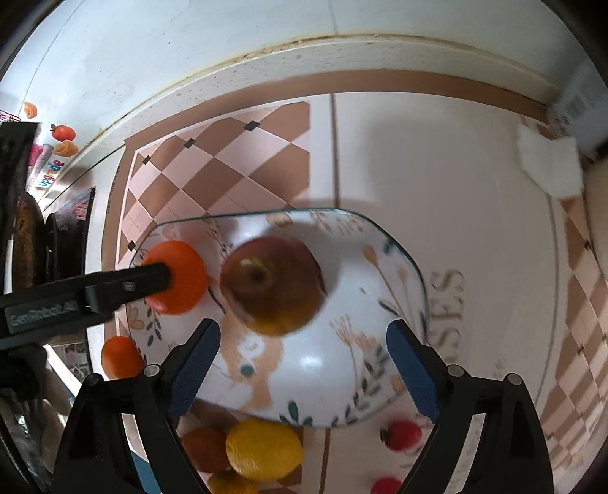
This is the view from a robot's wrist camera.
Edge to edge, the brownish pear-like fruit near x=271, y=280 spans 56 mm.
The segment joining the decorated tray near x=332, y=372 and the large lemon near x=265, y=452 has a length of 82 mm.
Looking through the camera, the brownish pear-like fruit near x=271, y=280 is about 120 mm away.
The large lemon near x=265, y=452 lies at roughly 126 mm from the camera.
